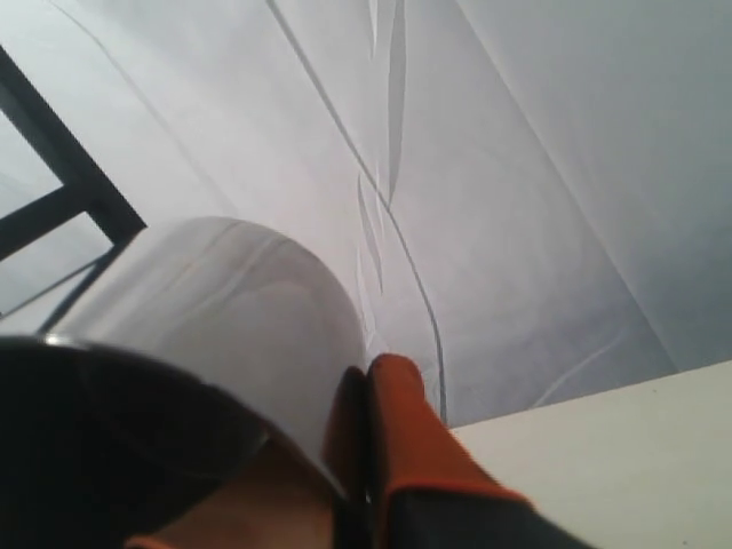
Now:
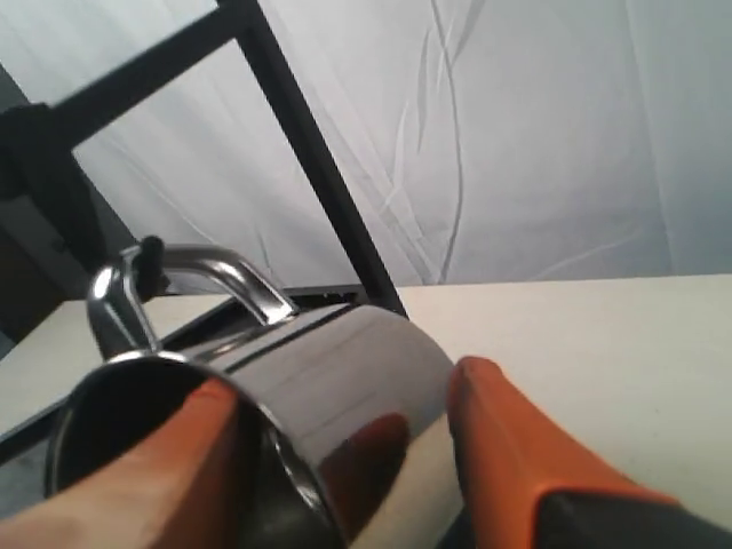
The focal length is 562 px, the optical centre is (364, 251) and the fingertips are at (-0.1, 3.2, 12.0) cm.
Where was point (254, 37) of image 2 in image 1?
[105, 208]
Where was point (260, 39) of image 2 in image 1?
[110, 209]
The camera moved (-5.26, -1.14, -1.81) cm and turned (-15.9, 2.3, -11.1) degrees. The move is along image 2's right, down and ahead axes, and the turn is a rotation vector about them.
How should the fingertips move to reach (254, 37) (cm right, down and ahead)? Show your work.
Match in image 1: (105, 208)
Lens distortion: small
Corrected for the turn = (105, 208) rotated by (15.9, -2.3, 11.1) degrees = (86, -17)
Disparity in x = 86 − 254 = -168 px
Pixels from centre = 86 − 364 = -278 px
Depth = (focal length × move right − pixels from centre × move ahead) ÷ disparity = (562 × (-5.26) − (-278) × (-1.81)) ÷ (-168) = (-2956.12 − 503.18) ÷ (-168) = -3459.3 ÷ (-168) = 20.6 cm
Right of the camera = (x − centre x) × depth ÷ focal length = (254 − 364) × 20.6 ÷ 562 = -4.0 cm
Down from the camera = (y − centre y) × depth ÷ focal length = (37 − 251) × 20.6 ÷ 562 = -7.8 cm
From the fingertips = (right, down, depth) − fingertips = (-4.0, -7.8, 20.6) − (-0.1, 3.2, 12.0) = (-3.9, -11.0, 8.6) cm
Between the fingers? no
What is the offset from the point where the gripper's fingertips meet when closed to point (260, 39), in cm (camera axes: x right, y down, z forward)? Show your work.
Match in image 1: (110, 209)
Lens distortion: small
Corrected for the turn = (110, 209) rotated by (15.9, -2.3, 11.1) degrees = (92, -14)
Disparity in x = 92 − 260 = -168 px
Pixels from centre = 92 − 364 = -272 px
Depth = (focal length × move right − pixels from centre × move ahead) ÷ disparity = (562 × (-5.26) − (-272) × (-1.81)) ÷ (-168) = (-2956.12 − 492.32) ÷ (-168) = -3448.44 ÷ (-168) = 20.5 cm
Right of the camera = (x − centre x) × depth ÷ focal length = (260 − 364) × 20.5 ÷ 562 = -3.8 cm
Down from the camera = (y − centre y) × depth ÷ focal length = (39 − 251) × 20.5 ÷ 562 = -7.7 cm
From the fingertips = (right, down, depth) − fingertips = (-3.8, -7.7, 20.5) − (-0.1, 3.2, 12.0) = (-3.7, -10.9, 8.5) cm
Between the fingers? no
